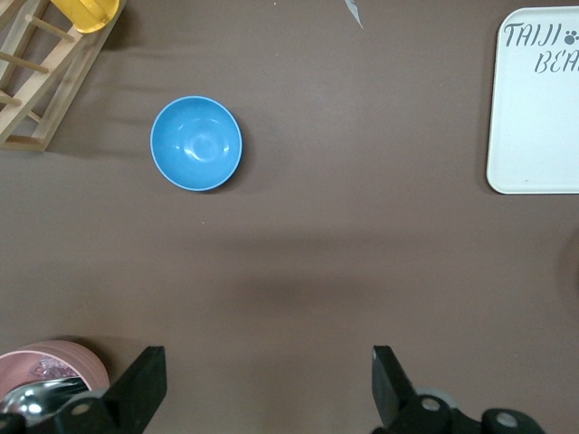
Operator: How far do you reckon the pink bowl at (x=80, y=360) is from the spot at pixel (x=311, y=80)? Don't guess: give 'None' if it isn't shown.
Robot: roughly 22.5 inches
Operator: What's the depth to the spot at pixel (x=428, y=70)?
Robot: roughly 20.4 inches
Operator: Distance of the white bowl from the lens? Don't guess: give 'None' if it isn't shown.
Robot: None
